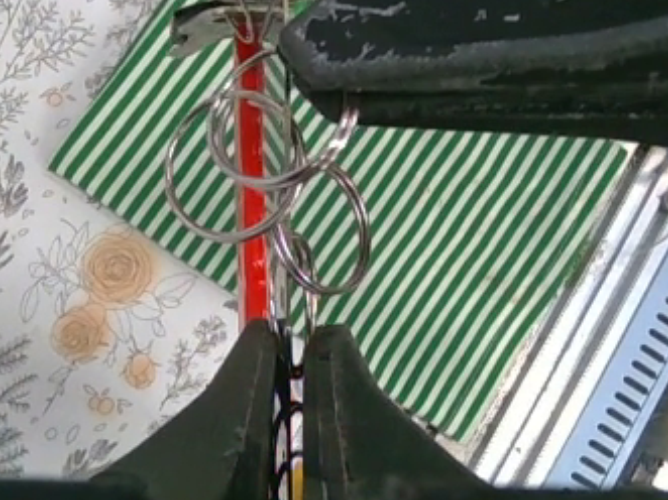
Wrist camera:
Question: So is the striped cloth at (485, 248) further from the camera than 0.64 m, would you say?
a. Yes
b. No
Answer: b

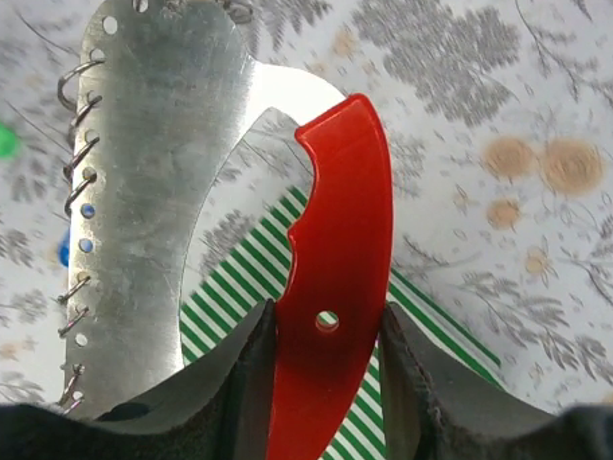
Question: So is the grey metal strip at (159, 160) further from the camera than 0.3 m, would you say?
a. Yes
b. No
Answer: b

